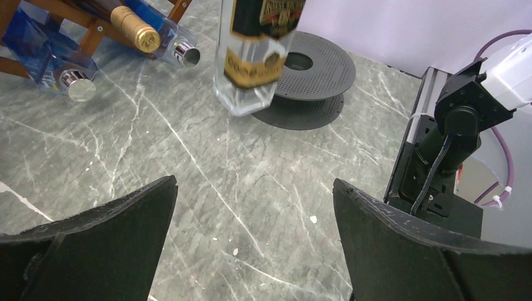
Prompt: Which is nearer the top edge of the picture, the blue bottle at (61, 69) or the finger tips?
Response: The blue bottle at (61, 69) is nearer the top of the picture than the finger tips.

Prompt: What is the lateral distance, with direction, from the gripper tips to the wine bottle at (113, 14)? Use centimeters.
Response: Just about 17.7 centimeters to the left.

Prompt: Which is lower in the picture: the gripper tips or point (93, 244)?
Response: In the picture, point (93, 244) appears lower than the gripper tips.

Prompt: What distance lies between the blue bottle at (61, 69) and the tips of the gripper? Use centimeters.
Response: Approximately 34.4 centimeters.

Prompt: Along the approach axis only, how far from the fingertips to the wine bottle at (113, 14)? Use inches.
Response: 9.7 inches.

